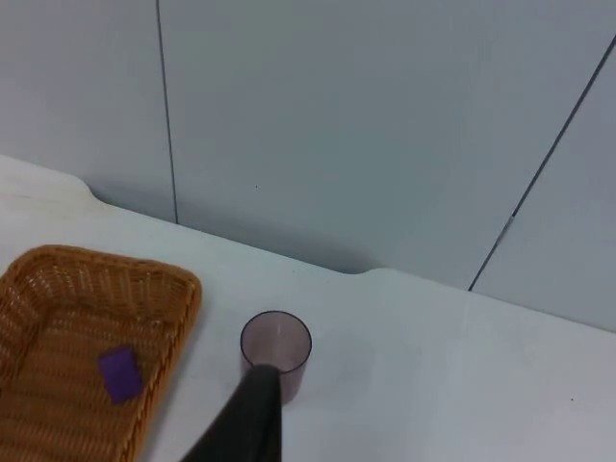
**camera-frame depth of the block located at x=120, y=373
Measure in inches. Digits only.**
24

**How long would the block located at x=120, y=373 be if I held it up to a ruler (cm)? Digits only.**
5

